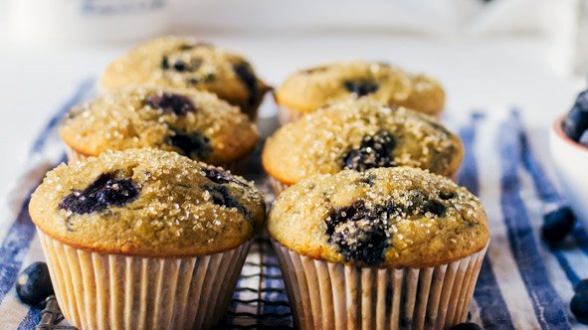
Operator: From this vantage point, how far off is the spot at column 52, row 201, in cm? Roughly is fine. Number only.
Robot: 55
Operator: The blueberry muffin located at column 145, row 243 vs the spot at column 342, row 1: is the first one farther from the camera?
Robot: no
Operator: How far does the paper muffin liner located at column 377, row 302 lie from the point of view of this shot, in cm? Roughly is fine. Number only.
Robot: 53
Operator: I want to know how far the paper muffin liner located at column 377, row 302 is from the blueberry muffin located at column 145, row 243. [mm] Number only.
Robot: 77
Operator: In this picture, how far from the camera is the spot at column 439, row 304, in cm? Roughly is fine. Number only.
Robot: 53
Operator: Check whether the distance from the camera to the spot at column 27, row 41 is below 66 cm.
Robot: no
